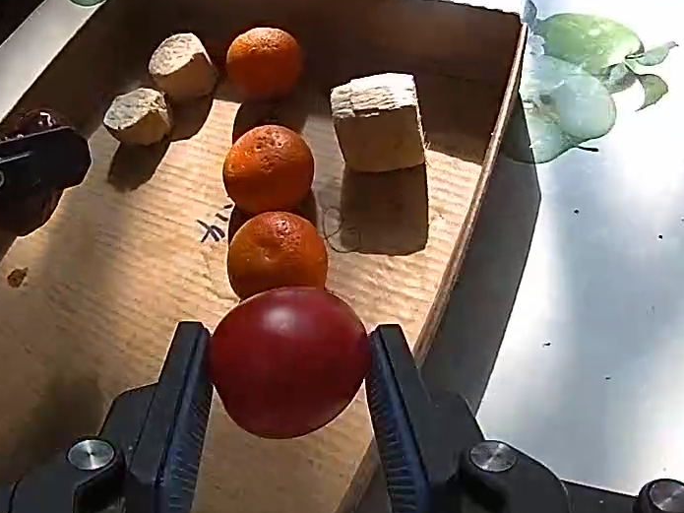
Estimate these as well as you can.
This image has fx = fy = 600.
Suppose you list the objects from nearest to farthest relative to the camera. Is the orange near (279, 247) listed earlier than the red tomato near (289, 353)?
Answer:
no
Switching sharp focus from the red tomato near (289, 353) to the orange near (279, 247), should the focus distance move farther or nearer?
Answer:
farther
